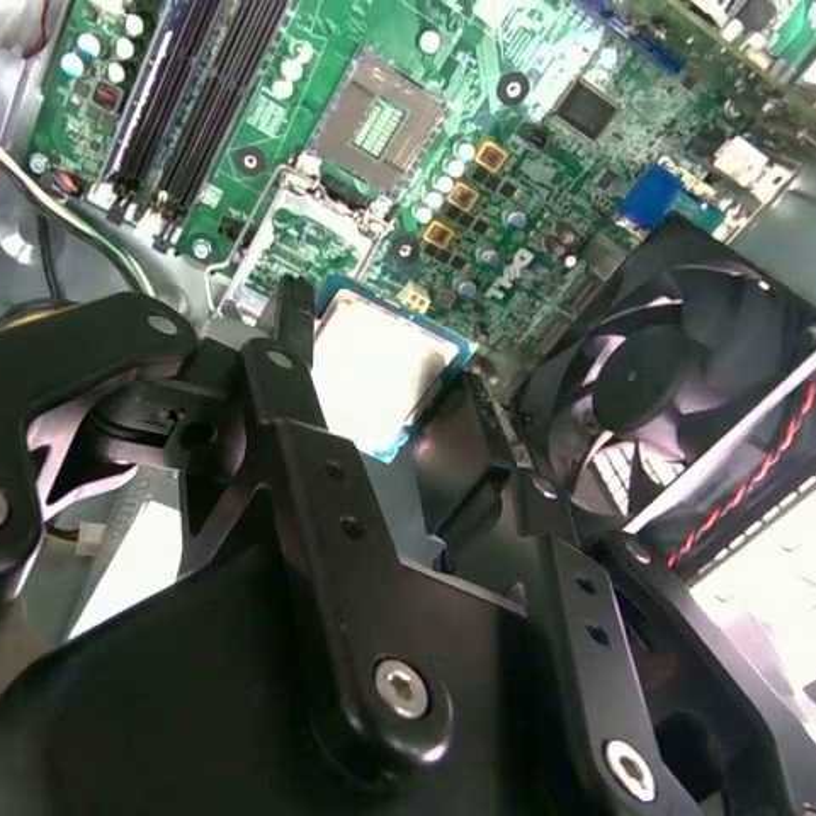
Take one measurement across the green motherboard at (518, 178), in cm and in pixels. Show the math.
Physical size: about 27.0 cm
Edge pixels: (80, 178), (786, 178)
Size in pixels = 786 - 80 = 706 px
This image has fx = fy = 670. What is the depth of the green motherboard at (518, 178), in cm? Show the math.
Distance = focal length * physical size / size in pixels = 670 * 27.0 / 706 = 25.6 cm
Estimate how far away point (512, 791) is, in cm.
6.7
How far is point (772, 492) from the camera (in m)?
0.172
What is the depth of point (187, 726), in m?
0.058
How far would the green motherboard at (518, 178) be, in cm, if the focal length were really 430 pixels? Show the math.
Distance = focal length * physical size / size in pixels = 430 * 27.0 / 706 = 16.4 cm
